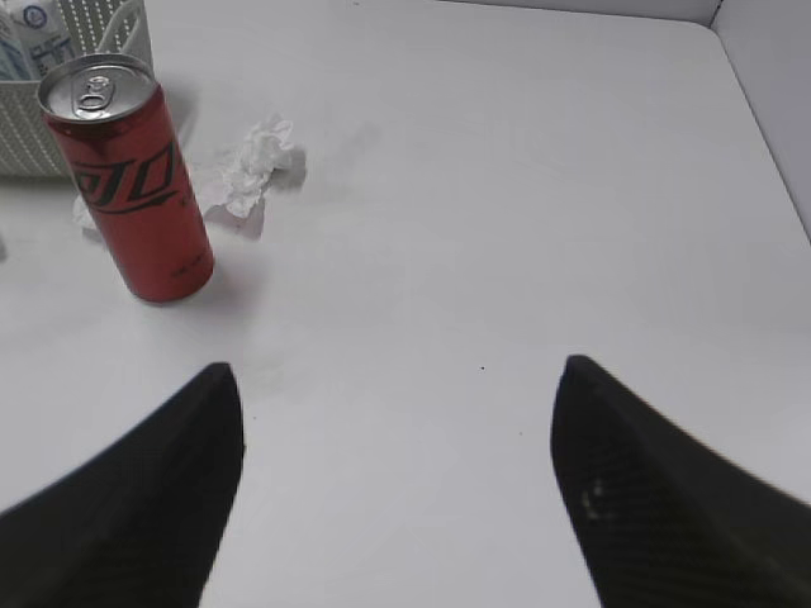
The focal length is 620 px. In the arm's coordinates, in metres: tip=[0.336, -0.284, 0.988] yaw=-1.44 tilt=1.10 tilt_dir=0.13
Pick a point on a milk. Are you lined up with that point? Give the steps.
Milk: at (32, 28)
Where the gripper would land, going straight down: below the image
Offset right in the image ≈ -0.229 m
Offset up in the image ≈ 0.326 m
Image right, in the arm's axes = (cos(yaw), sin(yaw)) = (cos(-1.44), sin(-1.44)) = (0.130, -0.991)
Image up, in the arm's axes = (-sin(yaw), cos(yaw)) = (0.991, 0.130)
Move = offset right * image right + offset up * image up = -0.229 * (0.130, -0.991) + 0.326 * (0.991, 0.130) = (0.293, 0.269) m
New position = tip + move = (0.336, -0.284) + (0.293, 0.269) = (0.629, -0.015) m
Length of the move = sqrt(0.293^2 + 0.269^2) = 0.398 m
Lined up (within 0.02 m)? 0.398 >= 0.02, so no
